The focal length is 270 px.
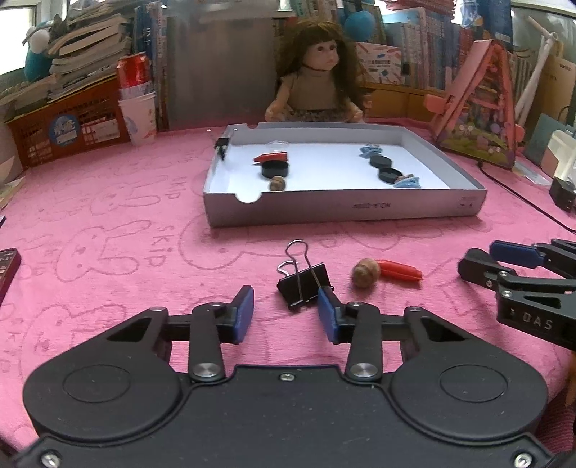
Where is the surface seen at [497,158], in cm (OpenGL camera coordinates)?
(41.5, 13.5, -39.6)

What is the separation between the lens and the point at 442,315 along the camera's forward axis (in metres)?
0.16

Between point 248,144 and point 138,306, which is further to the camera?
point 248,144

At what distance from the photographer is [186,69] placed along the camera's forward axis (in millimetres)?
459

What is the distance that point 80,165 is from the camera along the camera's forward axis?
1.300 feet

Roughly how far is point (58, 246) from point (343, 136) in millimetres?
432

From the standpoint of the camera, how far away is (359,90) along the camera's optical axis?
1.547 ft

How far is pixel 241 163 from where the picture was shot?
1.124 feet

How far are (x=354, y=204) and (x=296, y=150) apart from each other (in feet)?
0.62

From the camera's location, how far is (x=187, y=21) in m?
0.41

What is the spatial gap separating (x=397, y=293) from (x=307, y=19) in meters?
0.48

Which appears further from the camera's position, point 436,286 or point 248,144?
point 248,144

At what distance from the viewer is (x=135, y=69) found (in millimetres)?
363

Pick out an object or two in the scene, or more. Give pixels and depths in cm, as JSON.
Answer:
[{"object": "black binder clip", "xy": [302, 285], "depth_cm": 16.8}, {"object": "brown nut", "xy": [365, 273], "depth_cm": 17.4}, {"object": "doll", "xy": [320, 97], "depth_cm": 46.1}, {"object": "red whistle", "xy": [400, 271], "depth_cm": 18.5}, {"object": "red crate", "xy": [68, 133], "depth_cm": 44.0}]

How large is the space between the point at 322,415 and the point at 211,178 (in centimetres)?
23.3

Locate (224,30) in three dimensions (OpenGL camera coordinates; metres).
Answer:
(-0.129, 0.404, -0.434)

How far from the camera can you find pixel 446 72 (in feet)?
1.80

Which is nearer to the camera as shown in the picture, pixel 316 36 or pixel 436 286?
pixel 436 286
